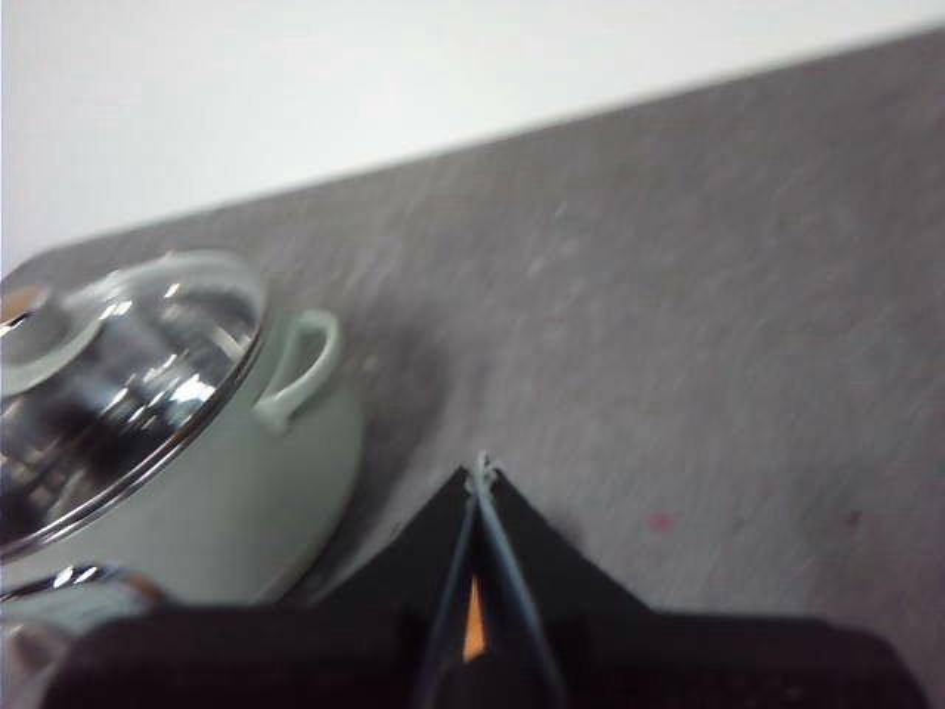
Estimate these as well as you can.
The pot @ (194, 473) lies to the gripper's left.
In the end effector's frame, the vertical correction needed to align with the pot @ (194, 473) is 9.9 centimetres down.
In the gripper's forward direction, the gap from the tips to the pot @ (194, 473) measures 16.5 centimetres.
